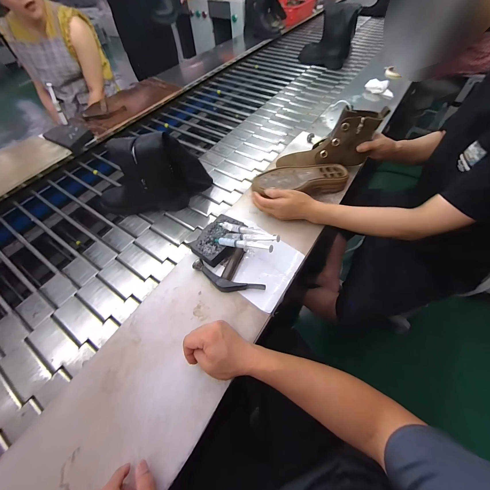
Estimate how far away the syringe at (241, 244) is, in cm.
50.0
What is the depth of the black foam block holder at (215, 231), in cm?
56.2
